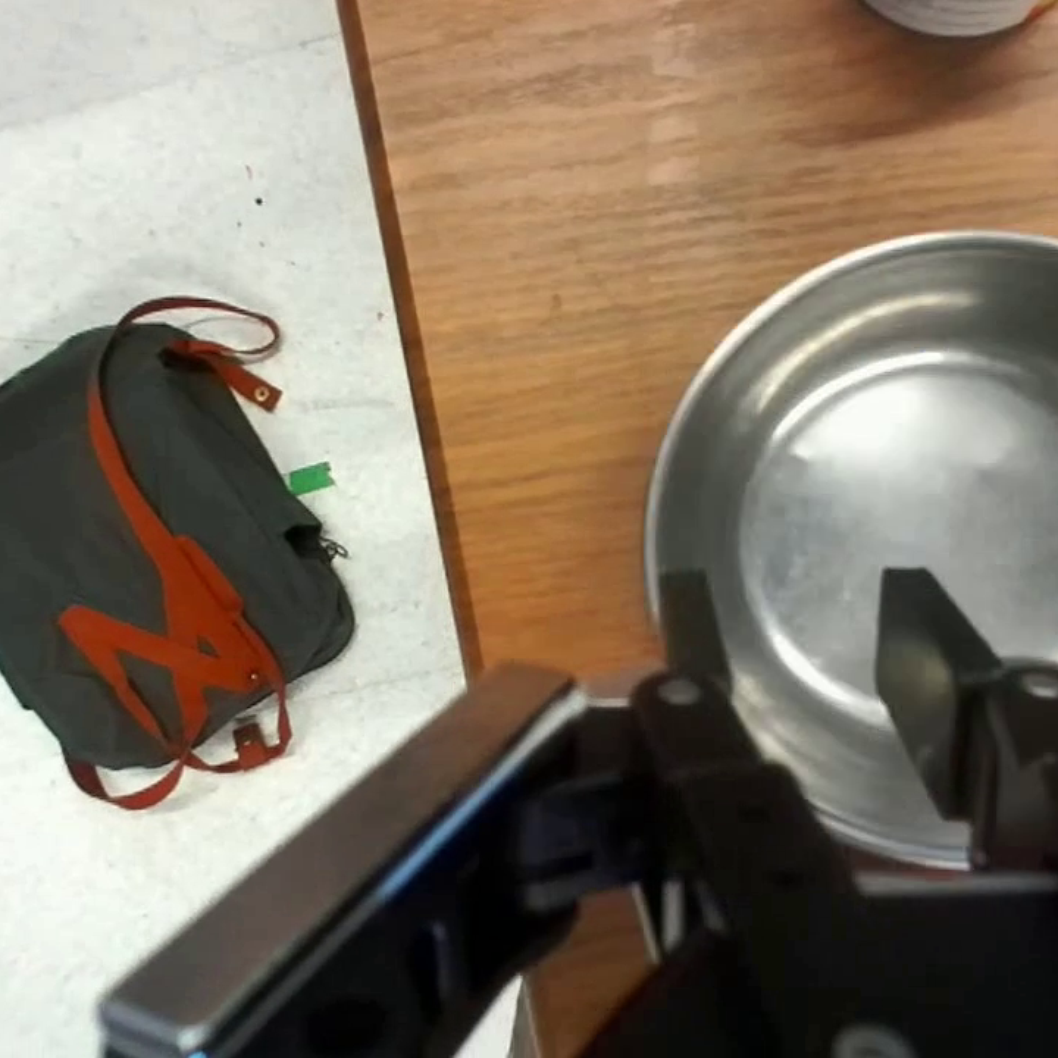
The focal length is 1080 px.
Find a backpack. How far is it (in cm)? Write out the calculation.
Pixel: (121, 542)
Edges: (29, 368), (284, 751)
Span in pixels = √((284 - 29)² + (751 - 368)²) = 460 px
True span ≈ 41.3 cm
Distance from the camera = focal length × true span / span in pixels = 1080 × 41.3 / 460 = 97.0 cm
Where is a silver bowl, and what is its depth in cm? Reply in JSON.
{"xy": [942, 484], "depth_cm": 23.9}
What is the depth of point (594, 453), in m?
0.266
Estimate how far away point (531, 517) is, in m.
0.267
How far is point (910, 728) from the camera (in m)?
0.143
